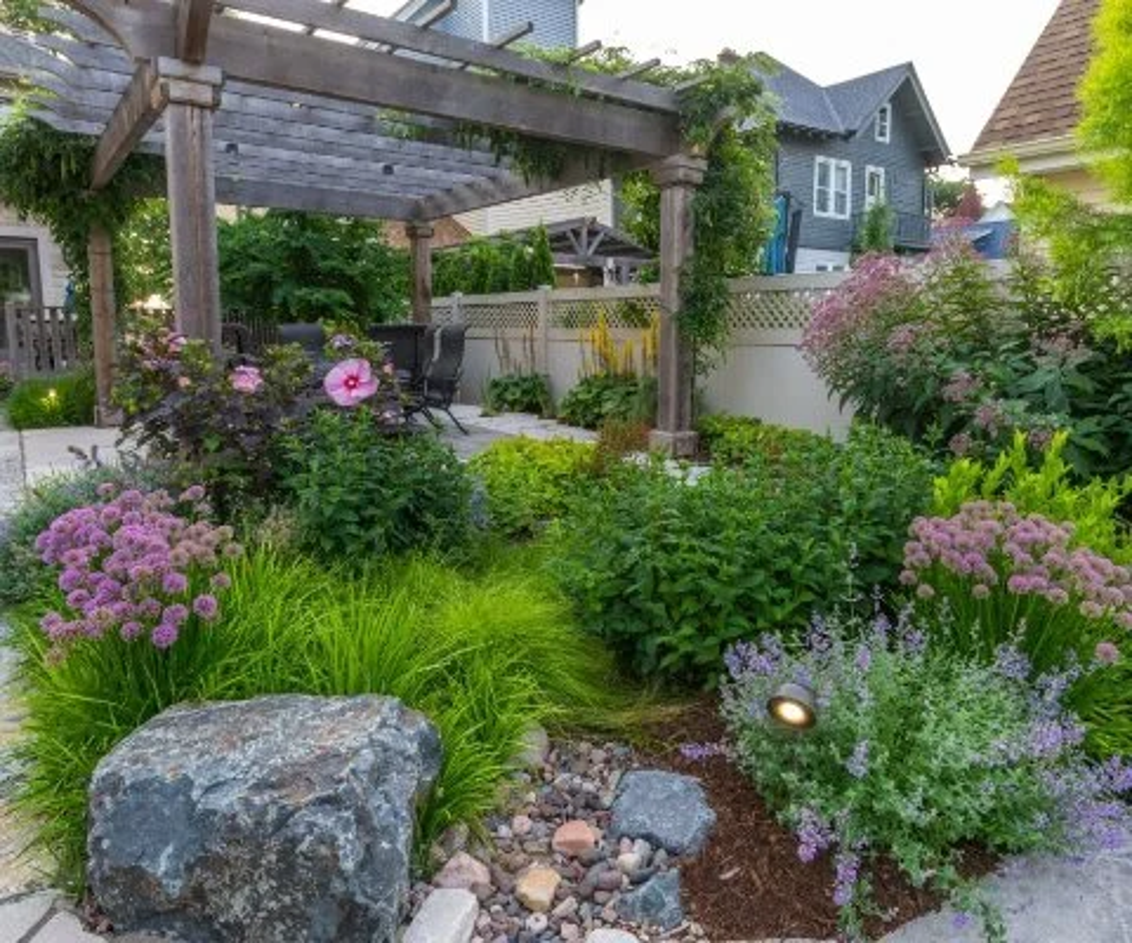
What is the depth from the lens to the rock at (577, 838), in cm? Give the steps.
Edge pixels: (551, 841), (597, 841)
Real size parallel to the image plane ≈ 9.6 cm
Size in pixels = 597 − 551 = 46 px
Focal length ≈ 890 px
Distance from the camera = focal length × real size ÷ size in pixels = 890 × 9.6 ÷ 46 = 185.7 cm
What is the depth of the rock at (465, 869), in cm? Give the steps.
Edge pixels: (432, 878), (491, 878)
Real size parallel to the image plane ≈ 11.5 cm
Size in pixels = 491 − 432 = 59 px
Distance from the camera = focal length × real size ÷ size in pixels = 890 × 11.5 ÷ 59 = 173.5 cm
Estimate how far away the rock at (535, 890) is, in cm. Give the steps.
Edge pixels: (537, 863), (537, 912)
Real size parallel to the image plane ≈ 9.5 cm
Size in pixels = 912 − 863 = 49 px
Distance from the camera = focal length × real size ÷ size in pixels = 890 × 9.5 ÷ 49 = 172.6 cm
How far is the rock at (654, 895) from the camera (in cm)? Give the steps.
Edge pixels: (616, 908), (683, 908)
Real size parallel to the image plane ≈ 12.8 cm
Size in pixels = 683 − 616 = 67 px
Distance from the camera = focal length × real size ÷ size in pixels = 890 × 12.8 ÷ 67 = 170.0 cm
